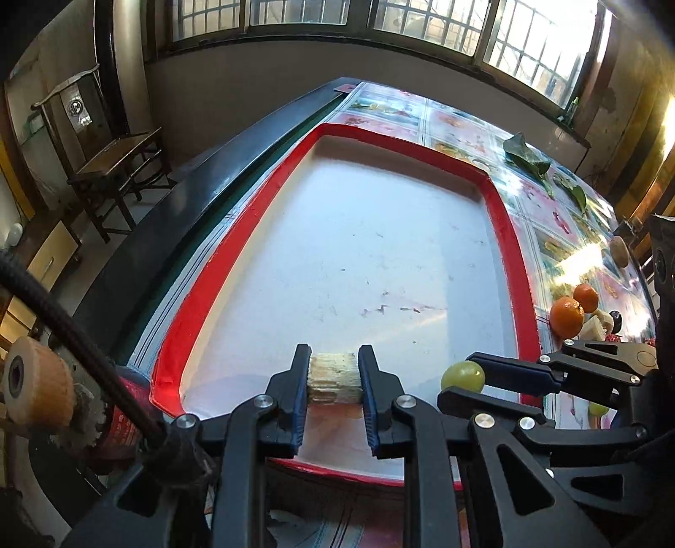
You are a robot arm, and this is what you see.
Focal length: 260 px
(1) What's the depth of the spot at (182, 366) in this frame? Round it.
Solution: approximately 11 centimetres
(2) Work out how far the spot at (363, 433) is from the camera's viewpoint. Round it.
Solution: approximately 12 centimetres
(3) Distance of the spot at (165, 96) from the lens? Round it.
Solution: approximately 106 centimetres
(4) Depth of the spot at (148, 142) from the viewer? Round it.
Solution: approximately 83 centimetres
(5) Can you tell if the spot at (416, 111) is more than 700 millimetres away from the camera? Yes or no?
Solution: no
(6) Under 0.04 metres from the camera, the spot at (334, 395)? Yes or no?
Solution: no
